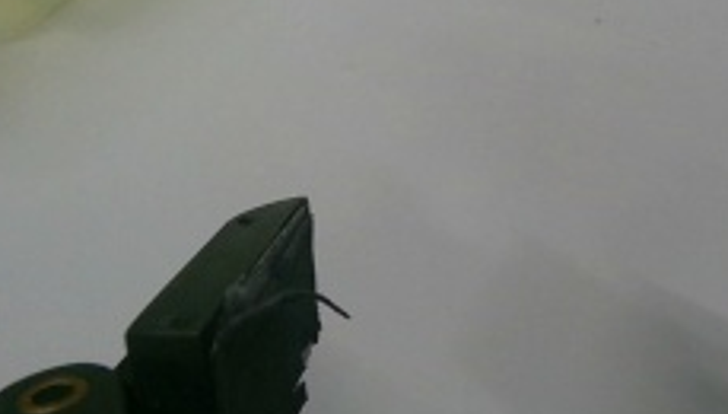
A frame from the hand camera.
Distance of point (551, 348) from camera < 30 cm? Yes.
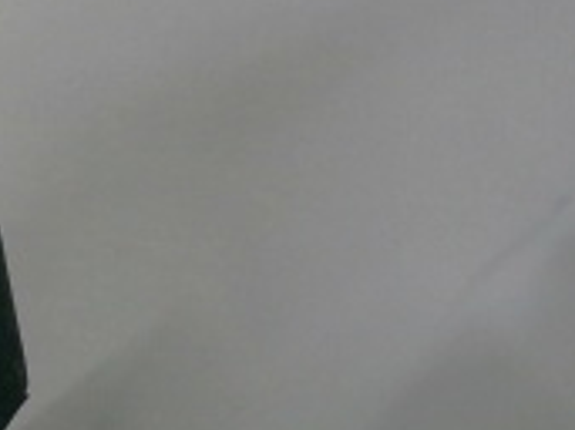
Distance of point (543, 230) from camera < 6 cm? No.
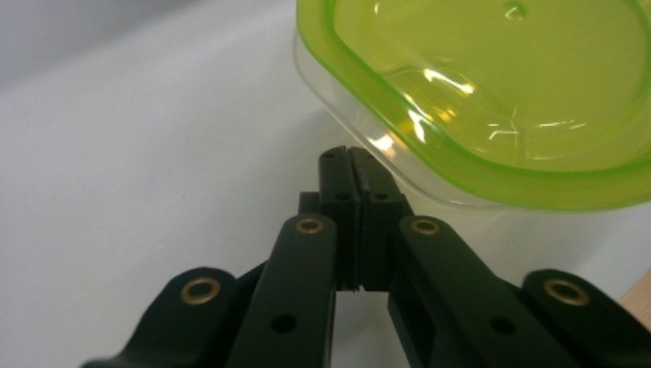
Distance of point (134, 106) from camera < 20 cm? Yes.
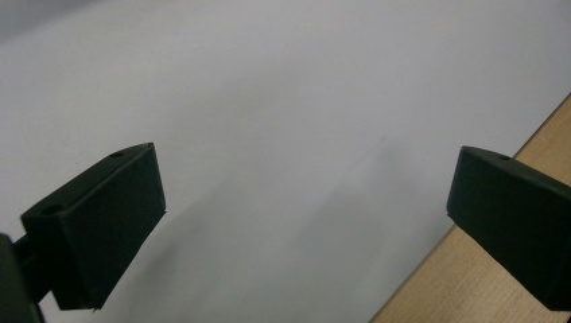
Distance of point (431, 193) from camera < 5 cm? No.
